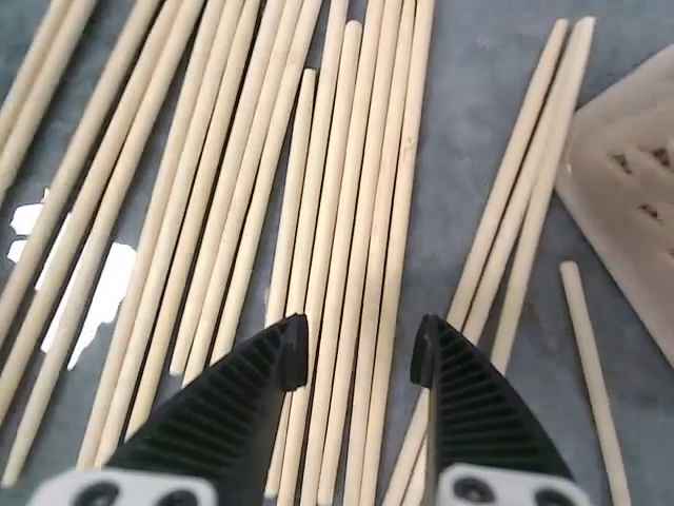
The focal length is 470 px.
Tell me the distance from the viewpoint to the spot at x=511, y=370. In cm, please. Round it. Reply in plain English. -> The range from the camera to the spot at x=511, y=370 is 17 cm.
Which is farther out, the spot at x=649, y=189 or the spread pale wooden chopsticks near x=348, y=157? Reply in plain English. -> Between the spread pale wooden chopsticks near x=348, y=157 and the spot at x=649, y=189, the one that lies farther from the camera is the spread pale wooden chopsticks near x=348, y=157.
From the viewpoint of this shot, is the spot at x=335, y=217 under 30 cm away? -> Yes
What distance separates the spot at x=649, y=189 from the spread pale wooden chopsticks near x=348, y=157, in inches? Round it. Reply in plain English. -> A string stretched from the spot at x=649, y=189 to the spread pale wooden chopsticks near x=348, y=157 would measure 3 in.
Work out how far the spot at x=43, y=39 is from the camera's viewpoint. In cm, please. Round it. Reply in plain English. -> From where the picture was taken, the spot at x=43, y=39 is about 15 cm away.
